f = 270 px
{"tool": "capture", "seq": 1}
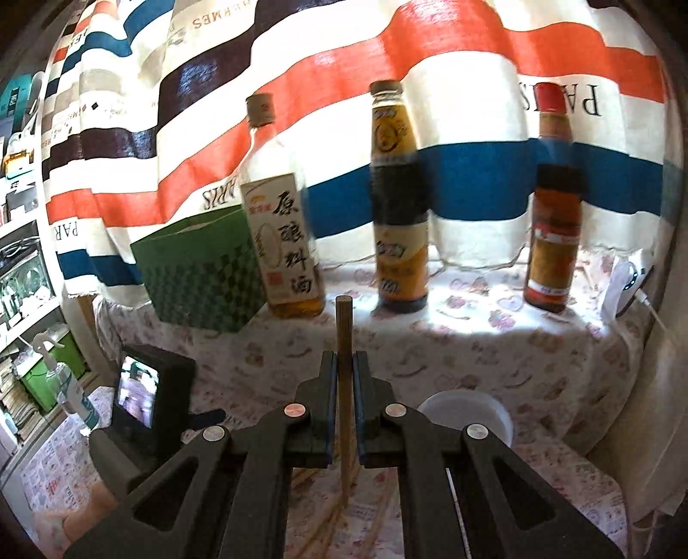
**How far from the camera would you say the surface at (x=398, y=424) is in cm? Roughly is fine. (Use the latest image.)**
7cm

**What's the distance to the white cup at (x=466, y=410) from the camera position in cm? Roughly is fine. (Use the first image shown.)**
22cm

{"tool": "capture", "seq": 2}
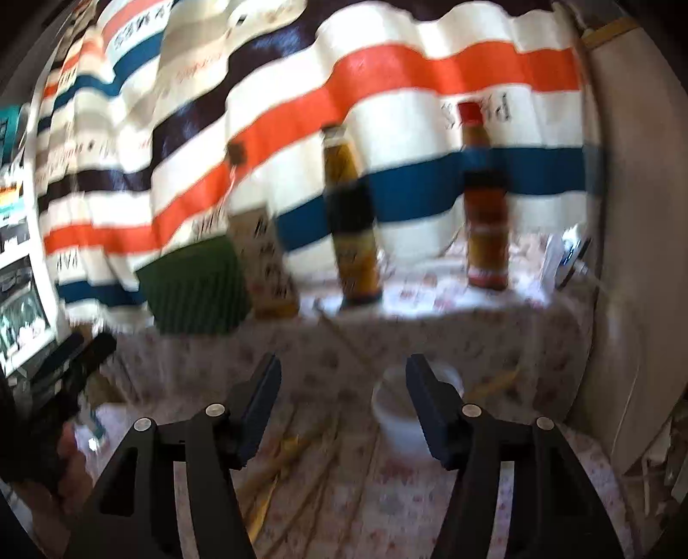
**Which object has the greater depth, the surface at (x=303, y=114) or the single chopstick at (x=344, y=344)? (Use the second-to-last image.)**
The surface at (x=303, y=114)

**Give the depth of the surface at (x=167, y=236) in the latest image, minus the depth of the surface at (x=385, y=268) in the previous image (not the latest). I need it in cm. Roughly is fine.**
13cm

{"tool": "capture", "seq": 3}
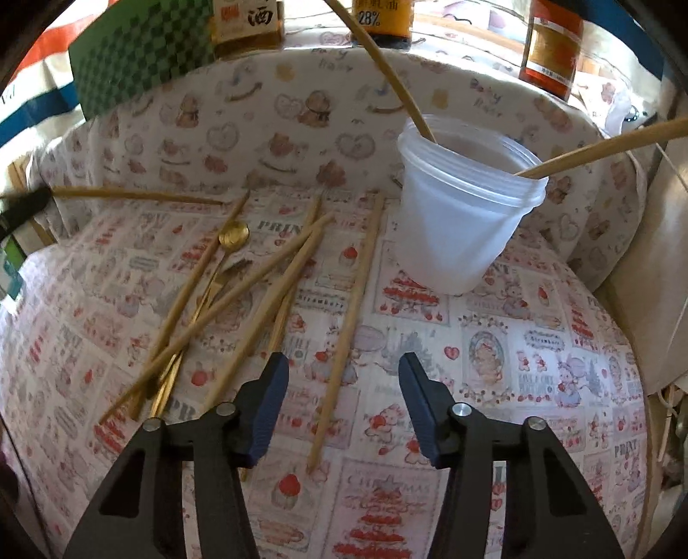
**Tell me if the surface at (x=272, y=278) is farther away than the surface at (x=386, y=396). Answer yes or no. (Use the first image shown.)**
Yes

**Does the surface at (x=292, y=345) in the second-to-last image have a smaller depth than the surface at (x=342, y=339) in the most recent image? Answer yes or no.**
No

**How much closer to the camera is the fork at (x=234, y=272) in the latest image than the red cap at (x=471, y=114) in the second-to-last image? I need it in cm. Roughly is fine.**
6cm

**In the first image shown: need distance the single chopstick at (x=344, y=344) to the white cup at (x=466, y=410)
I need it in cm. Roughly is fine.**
19cm

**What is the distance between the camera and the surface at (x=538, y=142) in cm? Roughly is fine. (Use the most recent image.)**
17cm

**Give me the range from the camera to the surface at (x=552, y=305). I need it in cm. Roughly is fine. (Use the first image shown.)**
23cm

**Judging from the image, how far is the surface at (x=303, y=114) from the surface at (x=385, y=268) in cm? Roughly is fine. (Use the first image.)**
19cm

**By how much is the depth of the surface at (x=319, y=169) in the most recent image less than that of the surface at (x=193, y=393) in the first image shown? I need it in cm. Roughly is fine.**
15cm

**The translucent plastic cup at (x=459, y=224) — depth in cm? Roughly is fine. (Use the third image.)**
13cm

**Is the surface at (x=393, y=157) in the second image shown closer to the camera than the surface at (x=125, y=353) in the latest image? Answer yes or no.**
No

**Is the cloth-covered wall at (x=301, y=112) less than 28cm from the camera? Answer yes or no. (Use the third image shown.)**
Yes

